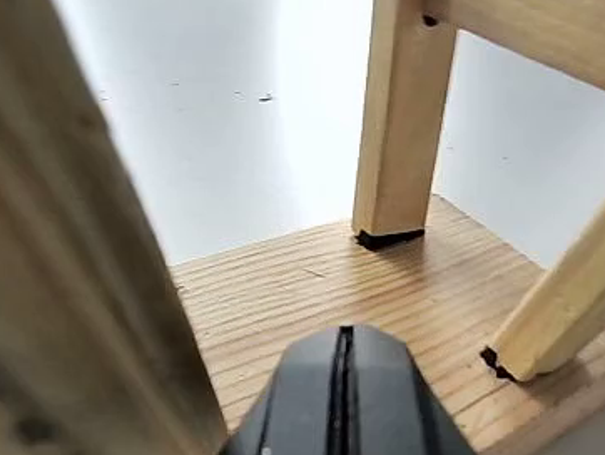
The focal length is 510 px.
(1) Give the depth of point 575,253 relative to the camera.
A: 13.6cm B: 3.1cm C: 6.5cm D: 28.7cm
Solution: A
(2) Work out how far point 283,102 is from the camera's viewpoint.
A: 44.4cm B: 15.9cm C: 74.2cm D: 26.6cm
Solution: A
(3) Say the depth of point 34,422.
A: 6.7cm B: 3.3cm C: 1.7cm D: 13.6cm
Solution: A
(4) Compute the norm of the vector from point 575,253 to point 585,352.
A: 6.5cm B: 10.0cm
Solution: A
(5) From the camera, how far is point 585,352?
A: 9.0cm B: 4.6cm C: 2.3cm D: 17.7cm
Solution: D
(6) how far away is point 226,204 from point 448,311
A: 16.3cm B: 5.0cm C: 2.8cm D: 9.0cm
Solution: A
